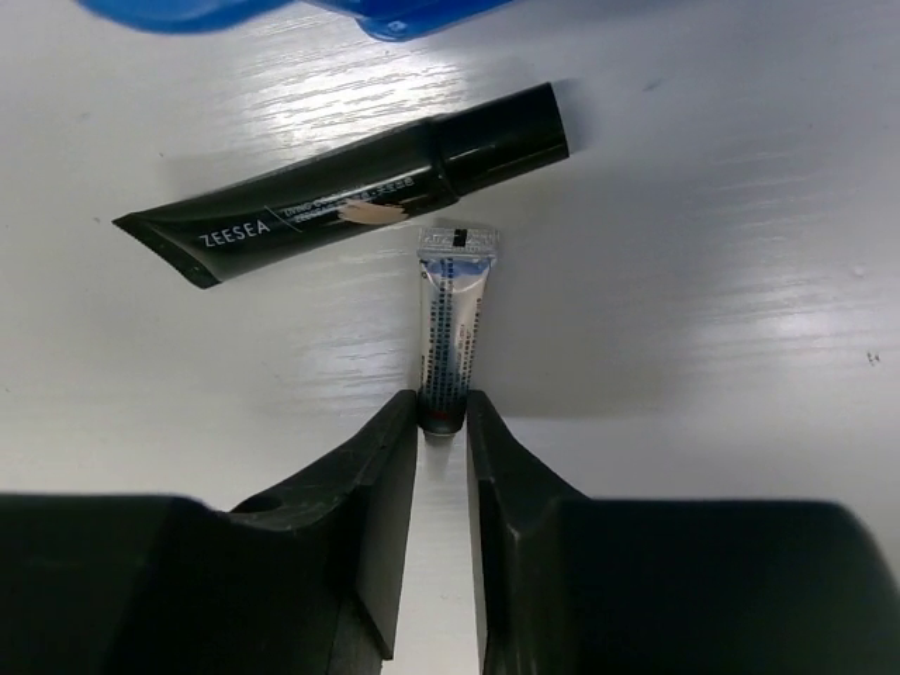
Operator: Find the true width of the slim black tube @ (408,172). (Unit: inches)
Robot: about 0.7 in
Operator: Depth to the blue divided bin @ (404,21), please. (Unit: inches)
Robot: about 4.2 in
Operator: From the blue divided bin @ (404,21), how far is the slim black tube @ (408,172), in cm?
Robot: about 2.9 cm
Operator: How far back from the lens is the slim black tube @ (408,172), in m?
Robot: about 0.110 m
